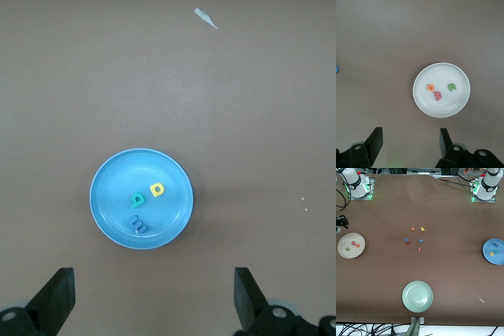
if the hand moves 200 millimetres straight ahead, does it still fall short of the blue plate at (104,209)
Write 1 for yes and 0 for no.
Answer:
1
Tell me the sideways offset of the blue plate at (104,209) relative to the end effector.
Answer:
123 millimetres to the left
